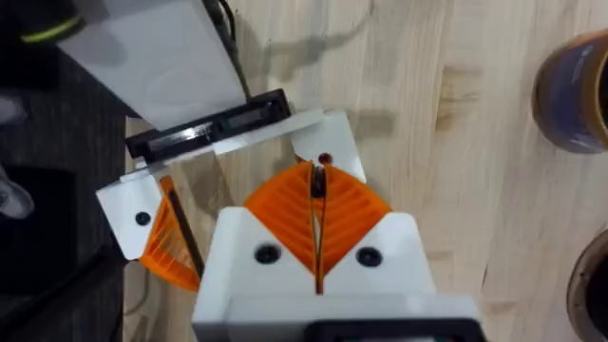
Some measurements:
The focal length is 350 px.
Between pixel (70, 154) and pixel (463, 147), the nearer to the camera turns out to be pixel (463, 147).
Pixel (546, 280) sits 44.2 cm from the camera.
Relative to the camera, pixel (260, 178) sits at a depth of 41.2 cm.
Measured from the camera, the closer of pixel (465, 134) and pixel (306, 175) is pixel (306, 175).
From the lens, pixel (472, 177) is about 42.0 cm away.
